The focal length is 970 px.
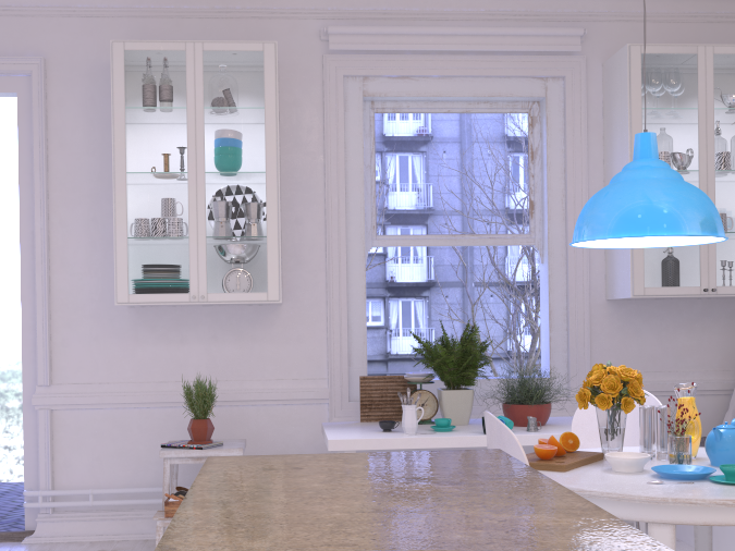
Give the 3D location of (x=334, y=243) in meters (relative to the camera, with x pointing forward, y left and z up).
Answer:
(5.26, 0.18, 0.17)

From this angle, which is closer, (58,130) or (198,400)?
(198,400)

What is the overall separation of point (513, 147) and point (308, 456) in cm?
375

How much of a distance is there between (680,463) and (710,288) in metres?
2.06

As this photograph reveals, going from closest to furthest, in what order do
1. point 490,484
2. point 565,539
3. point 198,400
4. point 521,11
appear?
point 565,539 < point 490,484 < point 198,400 < point 521,11

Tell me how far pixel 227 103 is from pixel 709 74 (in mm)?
2487

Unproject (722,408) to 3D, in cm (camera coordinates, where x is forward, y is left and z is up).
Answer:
(541, -200, -75)

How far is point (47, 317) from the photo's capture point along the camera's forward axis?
16.6 feet

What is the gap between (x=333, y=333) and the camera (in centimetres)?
523

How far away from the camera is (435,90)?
539 cm

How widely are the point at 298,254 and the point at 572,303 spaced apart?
5.04 feet

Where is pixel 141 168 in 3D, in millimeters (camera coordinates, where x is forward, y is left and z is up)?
(4804, 1120, 528)

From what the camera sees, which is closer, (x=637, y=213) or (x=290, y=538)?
(x=290, y=538)

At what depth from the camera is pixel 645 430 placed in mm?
3383

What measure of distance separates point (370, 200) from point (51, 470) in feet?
7.40

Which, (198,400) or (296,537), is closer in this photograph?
(296,537)

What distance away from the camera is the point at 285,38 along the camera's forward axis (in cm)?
530

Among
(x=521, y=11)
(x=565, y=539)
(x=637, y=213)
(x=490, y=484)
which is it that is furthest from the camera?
(x=521, y=11)

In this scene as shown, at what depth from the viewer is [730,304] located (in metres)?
5.44

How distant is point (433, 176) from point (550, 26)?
104cm

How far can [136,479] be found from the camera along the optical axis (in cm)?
511

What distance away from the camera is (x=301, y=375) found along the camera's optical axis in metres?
5.21

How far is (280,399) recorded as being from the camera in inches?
204
